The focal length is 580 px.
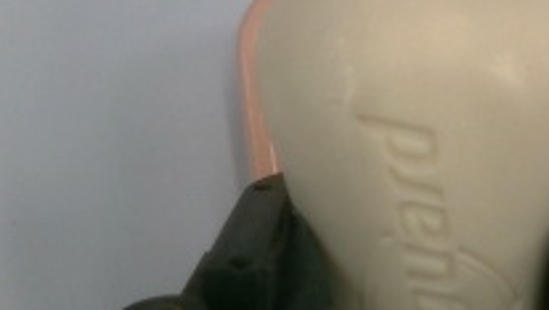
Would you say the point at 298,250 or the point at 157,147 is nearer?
the point at 298,250

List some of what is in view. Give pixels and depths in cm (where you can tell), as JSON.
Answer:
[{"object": "soap", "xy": [433, 189], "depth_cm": 7.6}, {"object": "dish", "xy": [250, 112]}]

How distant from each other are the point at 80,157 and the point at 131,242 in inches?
1.14

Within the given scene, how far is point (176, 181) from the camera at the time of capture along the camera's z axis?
0.177 meters

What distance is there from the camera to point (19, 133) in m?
0.182

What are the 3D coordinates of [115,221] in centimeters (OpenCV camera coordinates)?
(-4.6, 2.0, 17.8)

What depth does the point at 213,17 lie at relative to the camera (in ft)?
0.587

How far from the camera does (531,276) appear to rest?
0.080 m

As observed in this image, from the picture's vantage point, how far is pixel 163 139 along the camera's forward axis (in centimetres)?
17.8

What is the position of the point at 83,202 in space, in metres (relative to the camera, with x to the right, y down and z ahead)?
(-0.055, 0.014, 0.179)

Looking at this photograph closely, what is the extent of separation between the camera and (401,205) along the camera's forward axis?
0.254 ft

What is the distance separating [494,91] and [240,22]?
0.348ft

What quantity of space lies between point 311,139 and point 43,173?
4.84 inches

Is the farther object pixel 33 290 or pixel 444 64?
pixel 33 290

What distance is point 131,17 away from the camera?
0.596 ft

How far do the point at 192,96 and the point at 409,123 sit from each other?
0.112 meters

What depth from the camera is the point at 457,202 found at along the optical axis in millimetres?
76
